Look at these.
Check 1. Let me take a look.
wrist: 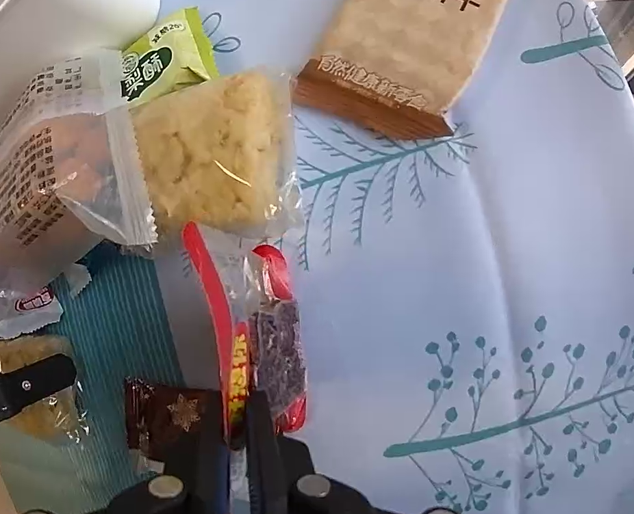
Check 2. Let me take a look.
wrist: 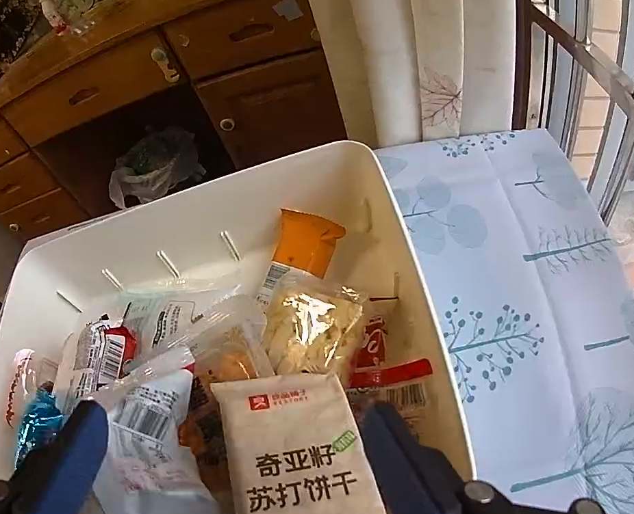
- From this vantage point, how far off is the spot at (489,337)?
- 27.8 cm
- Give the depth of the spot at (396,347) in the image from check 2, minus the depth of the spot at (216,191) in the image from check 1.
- 13.3 cm
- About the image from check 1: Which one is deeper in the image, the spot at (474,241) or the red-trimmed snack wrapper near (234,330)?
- the spot at (474,241)
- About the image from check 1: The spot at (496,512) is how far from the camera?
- 14.9 cm
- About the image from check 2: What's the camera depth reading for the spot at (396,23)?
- 30.2 cm
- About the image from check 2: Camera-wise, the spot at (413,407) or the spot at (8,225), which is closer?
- the spot at (413,407)
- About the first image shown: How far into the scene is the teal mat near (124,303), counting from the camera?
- 19.3 cm
